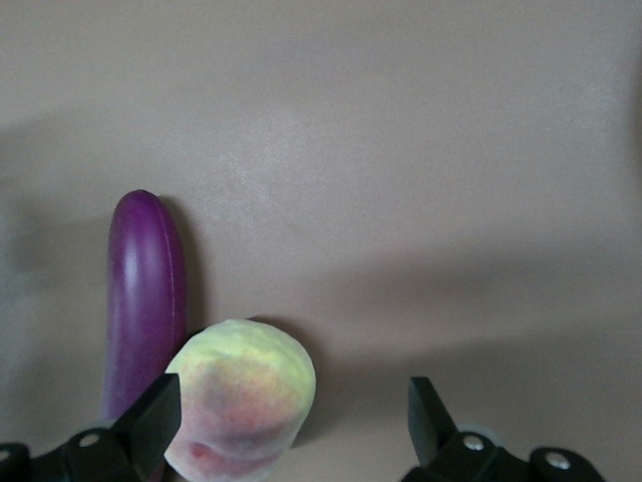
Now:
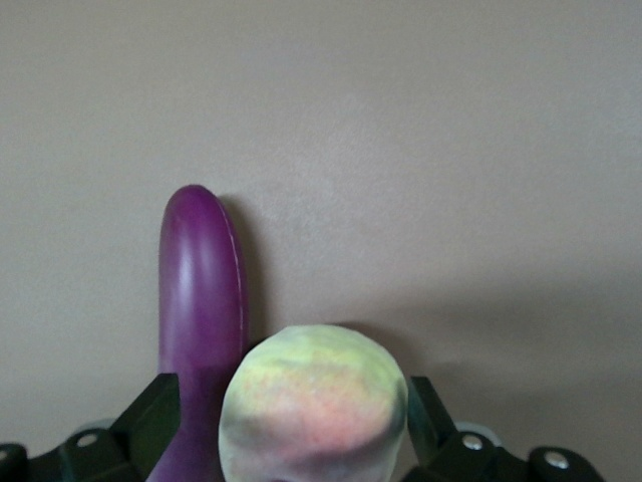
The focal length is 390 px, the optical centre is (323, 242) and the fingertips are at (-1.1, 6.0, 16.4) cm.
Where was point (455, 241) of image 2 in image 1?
[384, 237]
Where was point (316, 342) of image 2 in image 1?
[247, 341]
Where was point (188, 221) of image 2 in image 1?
[133, 223]
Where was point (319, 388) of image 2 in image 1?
[241, 380]
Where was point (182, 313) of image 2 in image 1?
[127, 304]
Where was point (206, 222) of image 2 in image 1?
[149, 224]
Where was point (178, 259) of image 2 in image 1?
[123, 256]
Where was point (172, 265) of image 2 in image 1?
[118, 262]
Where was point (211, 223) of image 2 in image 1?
[154, 225]
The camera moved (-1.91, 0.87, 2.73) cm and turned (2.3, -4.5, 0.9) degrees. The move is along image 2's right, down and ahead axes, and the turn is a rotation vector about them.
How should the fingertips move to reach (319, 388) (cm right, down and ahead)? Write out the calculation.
Same point in image 1: (241, 380)
Lens distortion: small
With the camera's turn undone = (241, 380) rotated by (-2.3, 4.5, -0.9) degrees = (274, 397)
Parallax in x = 274 - 319 = -45 px
Pixels from centre = 274 - 323 = -49 px
Depth = (focal length * move right - pixels from centre * move ahead) / parallax = (390 * (-1.91) - (-49) * 2.73) / (-45) = (-744.9 - (-133.77)) / (-45) = -611.13 / (-45) = 13.6 cm
Right of the camera = (x - centre x) * depth / focal length = (319 - 323) * 13.6 / 390 = -0.1 cm
Down from the camera = (y - centre y) * depth / focal length = (388 - 242) * 13.6 / 390 = 5.1 cm
Offset = (right, down, depth) - fingertips = (-0.1, 5.1, 13.6) - (-1.1, 6.0, 16.4) = (1.0, -0.9, -2.8) cm
Between the fingers? maybe
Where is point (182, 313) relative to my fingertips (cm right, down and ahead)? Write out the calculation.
Same point in image 1: (127, 304)
Lens distortion: small, but the shift is too small to rely on once the turn is undone
Depth by eye ≈ 16.8 cm
Right of the camera = (x - centre x) * depth / focal length = (182 - 323) * 16.8 / 390 = -6.1 cm
Down from the camera = (y - centre y) * depth / focal length = (313 - 242) * 16.8 / 390 = 3.1 cm
Offset = (right, down, depth) - fingertips = (-6.1, 3.1, 16.8) - (-1.1, 6.0, 16.4) = (-5.0, -2.9, 0.4) cm
Between the fingers? no
